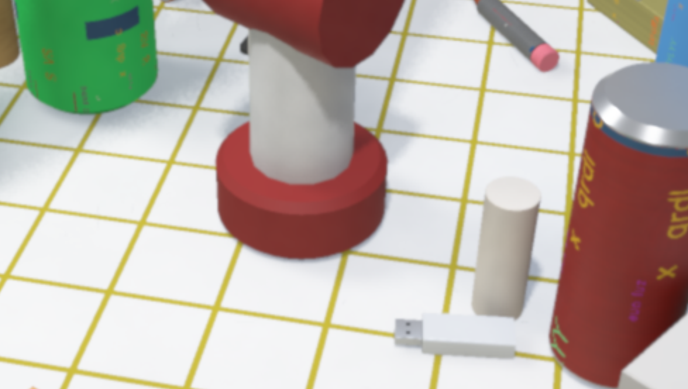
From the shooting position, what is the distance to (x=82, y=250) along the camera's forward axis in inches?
23.70

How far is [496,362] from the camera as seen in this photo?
55.3 cm

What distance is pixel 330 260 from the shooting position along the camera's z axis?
23.70 inches

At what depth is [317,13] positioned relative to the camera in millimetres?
510

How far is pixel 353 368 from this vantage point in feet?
1.795

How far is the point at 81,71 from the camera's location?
66.6 centimetres
